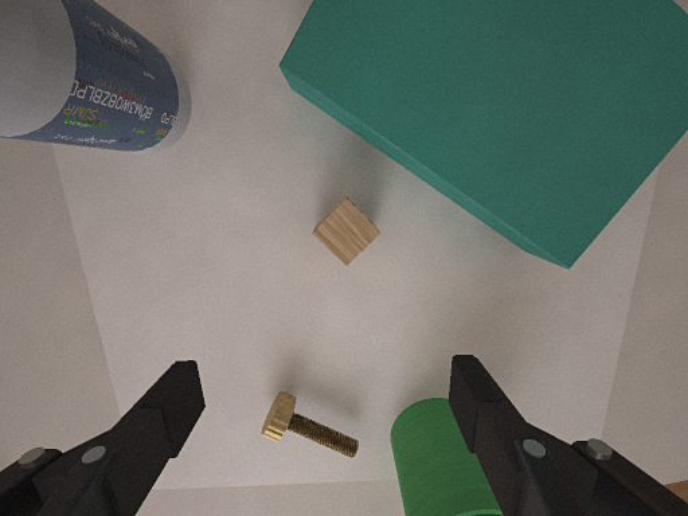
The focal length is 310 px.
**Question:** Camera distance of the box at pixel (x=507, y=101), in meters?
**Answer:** 0.142 meters.

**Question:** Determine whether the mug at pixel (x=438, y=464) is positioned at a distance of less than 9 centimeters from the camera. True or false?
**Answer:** false

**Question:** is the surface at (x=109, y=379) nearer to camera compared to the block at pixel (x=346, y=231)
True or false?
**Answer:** false

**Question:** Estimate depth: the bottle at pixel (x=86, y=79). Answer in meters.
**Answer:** That's 0.105 meters.

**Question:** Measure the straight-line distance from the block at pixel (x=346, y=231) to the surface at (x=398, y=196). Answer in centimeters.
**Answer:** Just about 4.5 centimeters.

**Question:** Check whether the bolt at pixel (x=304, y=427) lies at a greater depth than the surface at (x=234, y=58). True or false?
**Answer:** true

